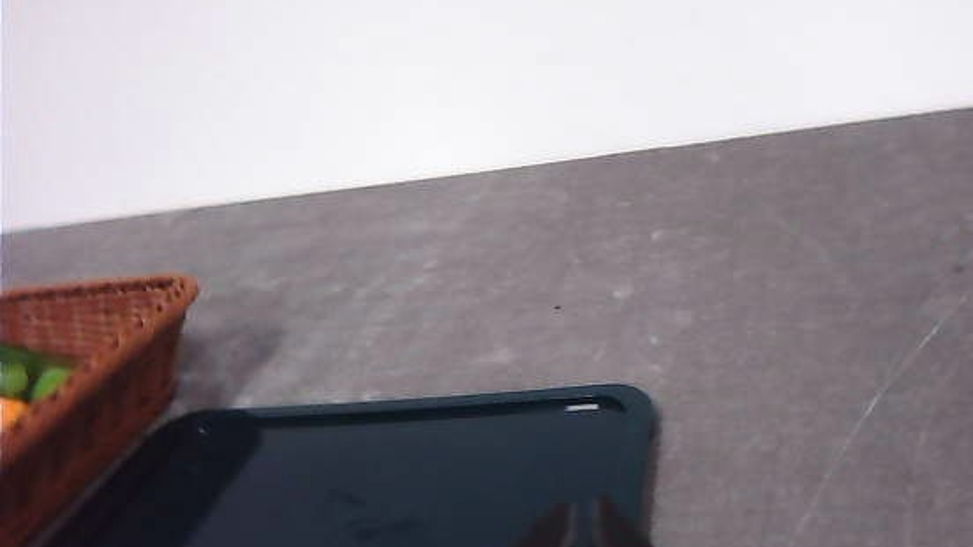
Which side would I find the brown wicker basket near [80, 443] on relative to my fingers, left or right?
left

How far does the hand need to go straight ahead to be even with the brown wicker basket near [80, 443]? Give it in millimeters. A rough figure will do.
Around 235 mm to go.

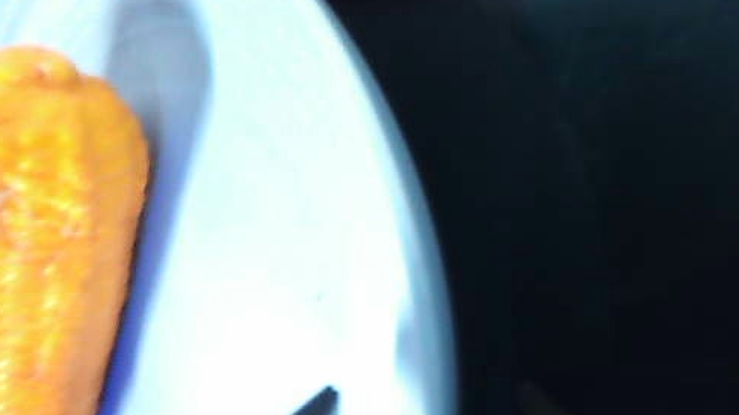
Which side would I find the plate near [287, 281] on relative to my fingers, left or right?
left

How far does the hand need to go straight ahead to be even with the plate near [287, 281]? Give it in millimeters. A rough figure will do.
Around 30 mm to go.

